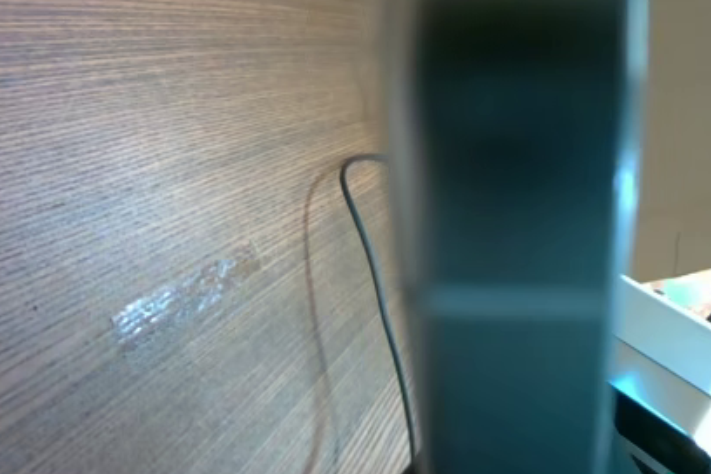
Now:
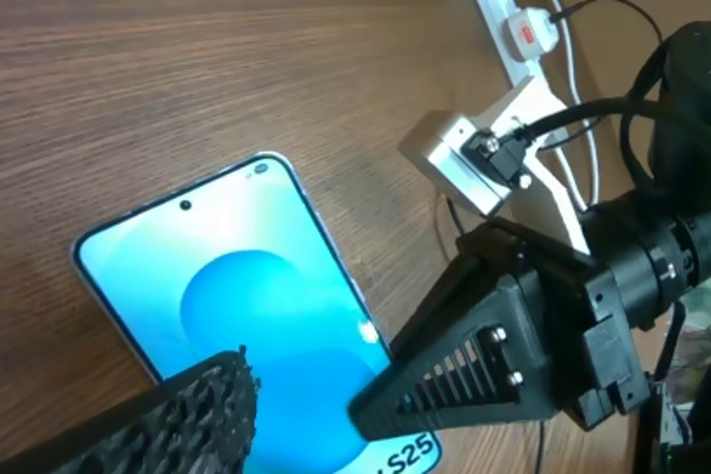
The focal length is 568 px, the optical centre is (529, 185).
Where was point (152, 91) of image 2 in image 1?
[36, 31]
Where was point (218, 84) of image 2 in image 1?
[115, 38]
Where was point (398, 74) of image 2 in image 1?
[312, 62]
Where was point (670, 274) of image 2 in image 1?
moved
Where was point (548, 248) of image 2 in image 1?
moved
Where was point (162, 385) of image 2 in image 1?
on the gripper
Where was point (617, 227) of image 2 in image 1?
moved
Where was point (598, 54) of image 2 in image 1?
hidden
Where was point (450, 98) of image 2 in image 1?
[364, 95]
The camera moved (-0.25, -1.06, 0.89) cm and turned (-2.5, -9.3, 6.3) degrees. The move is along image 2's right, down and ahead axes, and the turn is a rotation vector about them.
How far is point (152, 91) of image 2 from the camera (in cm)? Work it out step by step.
Match in image 1: (36, 31)
Lens distortion: too large to triangulate
Depth ≈ 22.7 cm
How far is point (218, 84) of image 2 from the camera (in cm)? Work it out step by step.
Match in image 1: (115, 38)
Lens distortion: small
With the camera's turn undone = (115, 38) rotated by (2.5, 9.3, -6.3) degrees = (226, 65)
Disparity in y = 65 - 84 = -19 px
Pixels from centre = 65 - 185 = -120 px
Depth = (focal length * move down - pixels from centre * move ahead) / disparity = (568 * (-1.06) - (-120) * 0.89) / (-19) = (-602.08 - (-106.8)) / (-19) = -495.28 / (-19) = 26.1 cm
